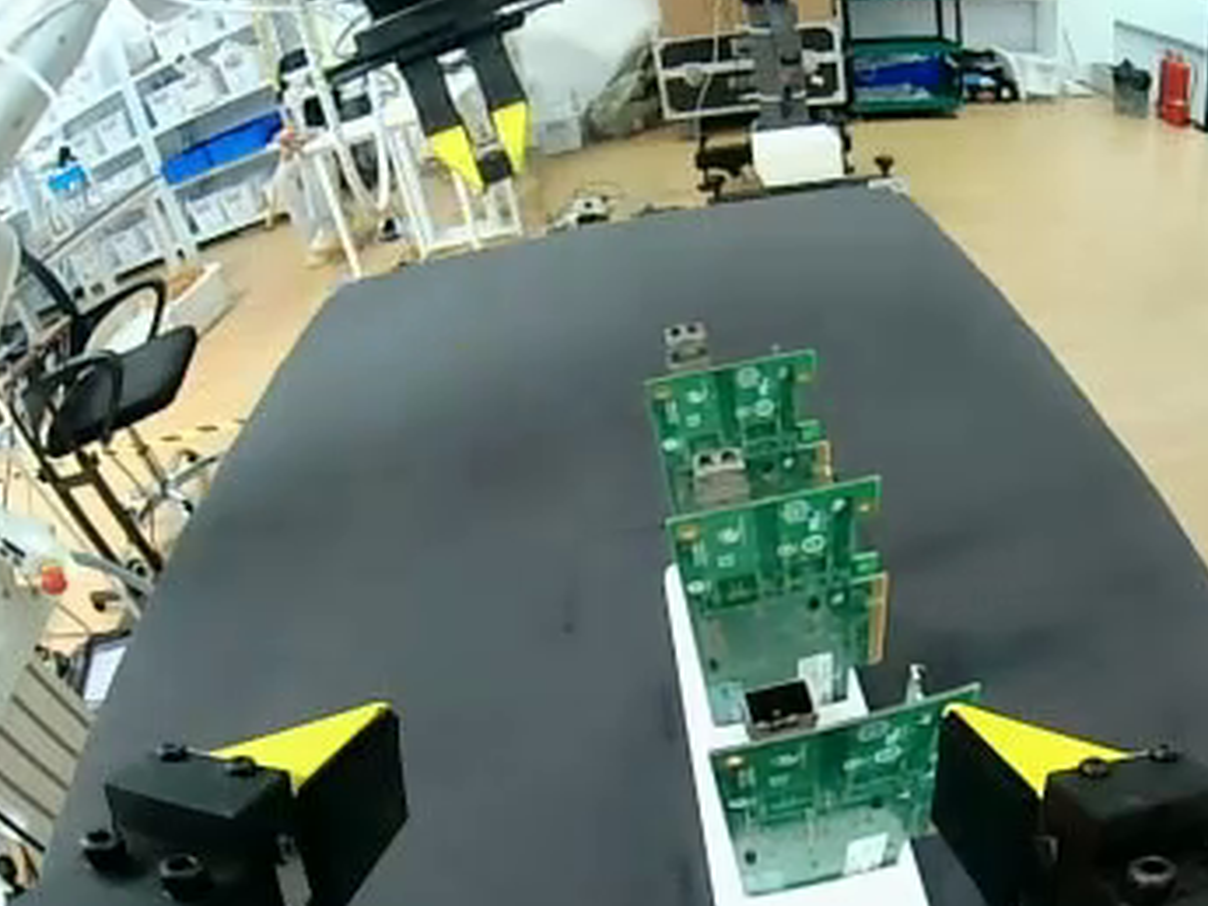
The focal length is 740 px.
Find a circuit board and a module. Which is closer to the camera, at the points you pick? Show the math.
Circuit board: at (754, 432), depth ≈ 28.8 cm
Module: at (786, 585), depth ≈ 23.8 cm
Compare the depths: 23.8 < 28.8
Closer to the camera: module
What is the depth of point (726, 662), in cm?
26.1
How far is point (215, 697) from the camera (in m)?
0.36
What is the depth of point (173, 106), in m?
3.23
